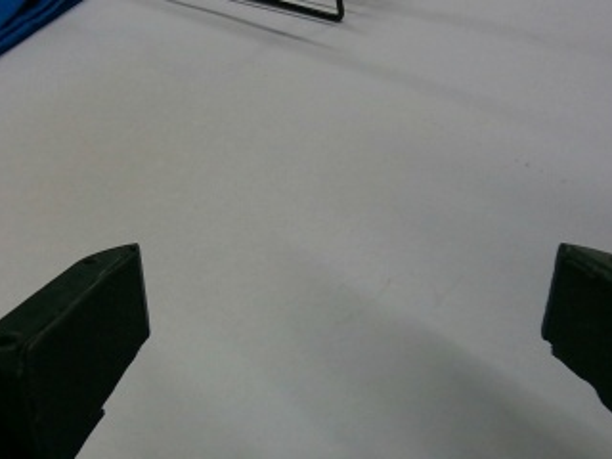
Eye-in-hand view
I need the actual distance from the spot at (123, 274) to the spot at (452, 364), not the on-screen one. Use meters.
~0.104 m.
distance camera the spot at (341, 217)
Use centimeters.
~17.7 cm.
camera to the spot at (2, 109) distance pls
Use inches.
~11.3 in.
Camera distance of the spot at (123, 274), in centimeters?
~8.1 cm.
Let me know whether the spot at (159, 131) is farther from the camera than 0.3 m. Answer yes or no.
No.
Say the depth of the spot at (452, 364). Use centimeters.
~13.3 cm.
